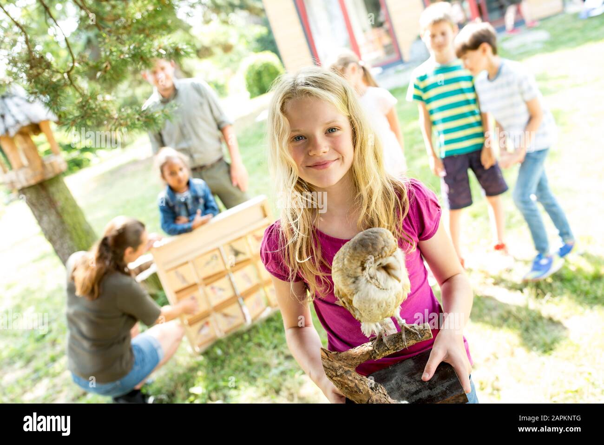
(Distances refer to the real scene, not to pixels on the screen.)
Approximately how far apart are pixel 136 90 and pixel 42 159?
9.14m

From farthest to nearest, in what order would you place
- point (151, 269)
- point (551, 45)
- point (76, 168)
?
point (76, 168)
point (551, 45)
point (151, 269)

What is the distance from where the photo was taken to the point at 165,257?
342cm

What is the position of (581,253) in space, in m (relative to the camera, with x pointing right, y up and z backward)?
(2.07, -0.23, -3.25)

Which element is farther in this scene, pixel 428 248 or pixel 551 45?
pixel 551 45

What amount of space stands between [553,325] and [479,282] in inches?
27.2

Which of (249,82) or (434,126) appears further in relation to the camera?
(249,82)

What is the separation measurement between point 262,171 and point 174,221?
440 centimetres

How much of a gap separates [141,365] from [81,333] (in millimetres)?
493

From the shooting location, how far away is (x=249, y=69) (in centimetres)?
1166

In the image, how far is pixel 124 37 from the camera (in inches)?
85.7

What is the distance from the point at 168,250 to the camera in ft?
11.2

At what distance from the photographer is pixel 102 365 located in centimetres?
301

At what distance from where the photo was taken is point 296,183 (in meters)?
1.37

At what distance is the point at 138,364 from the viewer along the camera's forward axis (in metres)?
3.20

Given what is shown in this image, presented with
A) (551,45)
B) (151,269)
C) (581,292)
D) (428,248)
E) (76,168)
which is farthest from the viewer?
(76,168)

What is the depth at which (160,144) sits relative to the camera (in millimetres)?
4004

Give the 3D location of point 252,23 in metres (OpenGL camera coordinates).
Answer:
(-1.71, 6.88, -15.23)

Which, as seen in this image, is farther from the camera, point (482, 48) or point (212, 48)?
point (212, 48)

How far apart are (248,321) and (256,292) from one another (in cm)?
29

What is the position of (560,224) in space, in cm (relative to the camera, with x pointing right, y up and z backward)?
(188, -2, -321)

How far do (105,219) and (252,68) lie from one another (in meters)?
5.43

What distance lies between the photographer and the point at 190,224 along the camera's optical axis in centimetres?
344
